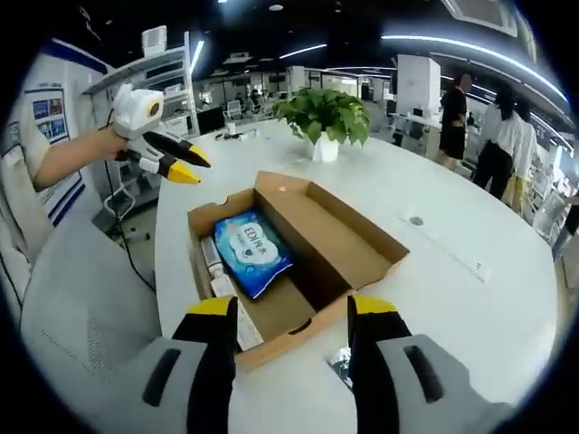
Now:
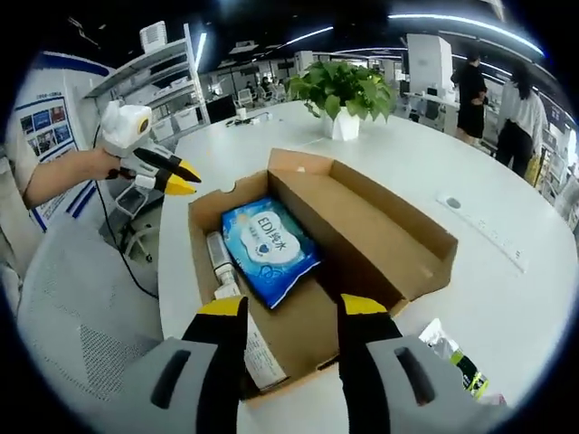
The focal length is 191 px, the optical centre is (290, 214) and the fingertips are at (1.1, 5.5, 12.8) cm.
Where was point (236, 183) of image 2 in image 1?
[228, 197]
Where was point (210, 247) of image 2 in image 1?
[204, 249]
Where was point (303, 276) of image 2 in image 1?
[280, 275]
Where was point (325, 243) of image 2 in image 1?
[297, 250]
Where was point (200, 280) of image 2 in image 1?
[195, 274]
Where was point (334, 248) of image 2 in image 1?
[304, 253]
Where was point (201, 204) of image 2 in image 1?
[197, 214]
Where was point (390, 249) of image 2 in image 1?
[349, 254]
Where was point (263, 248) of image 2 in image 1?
[248, 252]
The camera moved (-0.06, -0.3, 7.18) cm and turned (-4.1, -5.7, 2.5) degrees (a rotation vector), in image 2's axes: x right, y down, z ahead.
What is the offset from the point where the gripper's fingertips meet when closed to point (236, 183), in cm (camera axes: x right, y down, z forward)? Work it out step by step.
Match in image 1: (228, 197)
Lens distortion: too large to triangulate
Depth ≈ 31.0 cm
Right of the camera ≈ -9.0 cm
Down from the camera ≈ -5.2 cm
Offset = (right, down, depth) - fingertips = (-9.0, -5.2, 31.0) - (1.1, 5.5, 12.8) = (-10.1, -10.7, 18.2) cm
Would the fingertips close on that exact spot? no
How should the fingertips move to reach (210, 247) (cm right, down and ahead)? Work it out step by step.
Match in image 1: (204, 249)
Lens distortion: too large to triangulate
Depth ≈ 28.5 cm
Right of the camera ≈ -12.8 cm
Down from the camera ≈ 5.3 cm
Offset = (right, down, depth) - fingertips = (-12.8, 5.3, 28.5) - (1.1, 5.5, 12.8) = (-13.9, -0.2, 15.7) cm
Would the fingertips close on that exact spot? no
